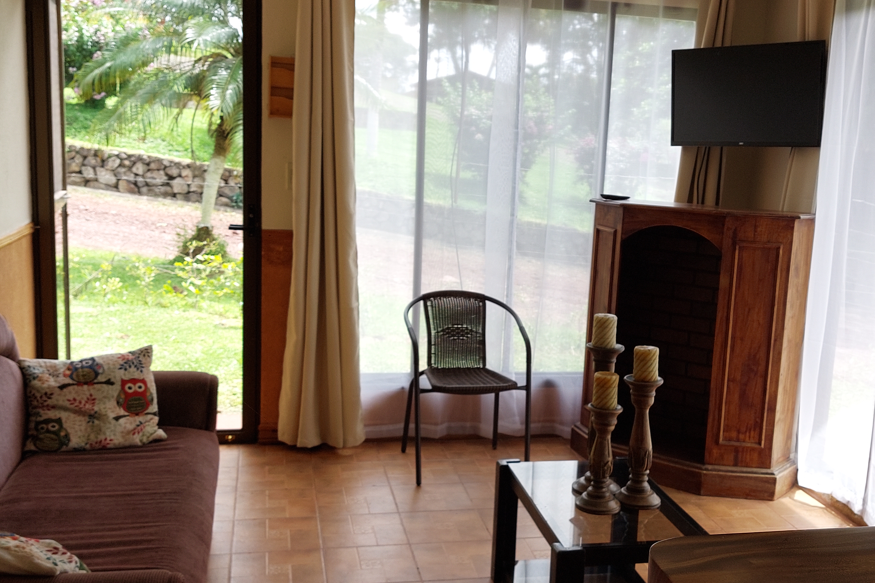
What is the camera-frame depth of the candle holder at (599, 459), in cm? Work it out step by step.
Edge pixels: (599, 408), (598, 514)
Physical size across the line of sight ≈ 30.4 cm
Size in pixels = √((599 − 598)² + (514 − 408)²) = 106 px
Focal length ≈ 970 px
Distance = focal length × physical size ÷ size in pixels = 970 × 30.4 ÷ 106 = 278.2 cm
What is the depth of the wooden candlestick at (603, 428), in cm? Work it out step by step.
Edge pixels: (600, 371), (598, 514)
Physical size across the line of sight ≈ 40.7 cm
Size in pixels = √((600 − 598)² + (514 − 371)²) = 143 px
Distance = focal length × physical size ÷ size in pixels = 970 × 40.7 ÷ 143 = 276.1 cm
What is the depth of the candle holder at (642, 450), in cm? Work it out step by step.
Edge pixels: (640, 380), (638, 508)
Physical size across the line of sight ≈ 37.8 cm
Size in pixels = √((640 − 638)² + (508 − 380)²) = 128 px
Distance = focal length × physical size ÷ size in pixels = 970 × 37.8 ÷ 128 = 286.5 cm
